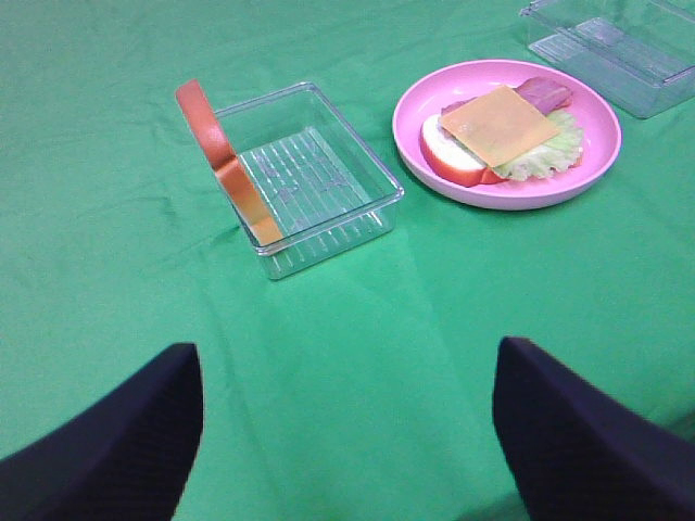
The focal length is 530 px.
- Would you say the cheese @ (497,125) is less than 90 centimeters from the gripper's fingertips? Return a boolean.
- True
